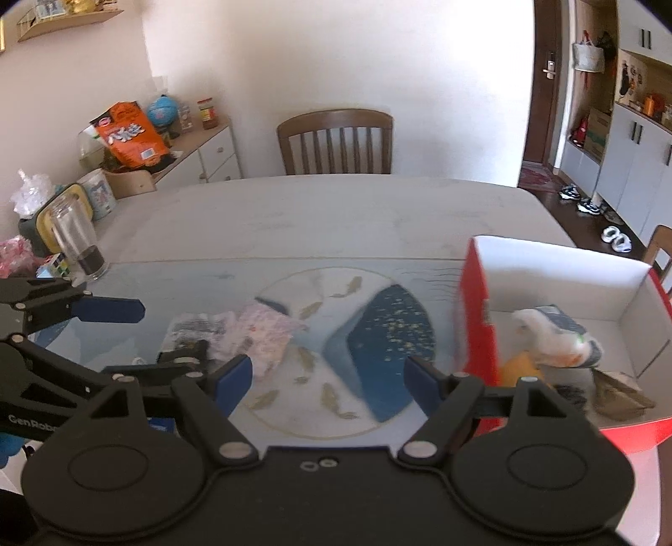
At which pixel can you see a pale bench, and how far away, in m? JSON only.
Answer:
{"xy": [336, 209], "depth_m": 0.563}

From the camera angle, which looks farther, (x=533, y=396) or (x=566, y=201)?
(x=566, y=201)

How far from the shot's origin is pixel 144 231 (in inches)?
23.32

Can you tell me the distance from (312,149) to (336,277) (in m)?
0.92

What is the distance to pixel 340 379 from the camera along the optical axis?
31.7 cm

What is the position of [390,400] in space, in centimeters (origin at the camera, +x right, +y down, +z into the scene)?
(6.2, 11.3, 29.4)

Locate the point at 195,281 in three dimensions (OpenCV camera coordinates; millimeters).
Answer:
(-206, -9, 454)

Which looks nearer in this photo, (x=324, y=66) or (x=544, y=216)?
(x=544, y=216)

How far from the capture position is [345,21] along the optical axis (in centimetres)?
84.5

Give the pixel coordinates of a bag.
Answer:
(588, 52)

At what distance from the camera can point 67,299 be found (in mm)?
155

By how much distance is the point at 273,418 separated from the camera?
29.0 centimetres

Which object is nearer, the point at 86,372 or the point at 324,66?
the point at 86,372

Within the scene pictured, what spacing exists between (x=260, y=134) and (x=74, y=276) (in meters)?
0.98

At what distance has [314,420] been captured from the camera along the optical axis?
0.938 ft

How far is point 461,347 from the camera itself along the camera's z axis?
0.986 feet

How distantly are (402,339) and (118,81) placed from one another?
1.36 meters

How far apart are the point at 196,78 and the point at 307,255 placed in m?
1.15

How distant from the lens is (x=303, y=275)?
1.444ft
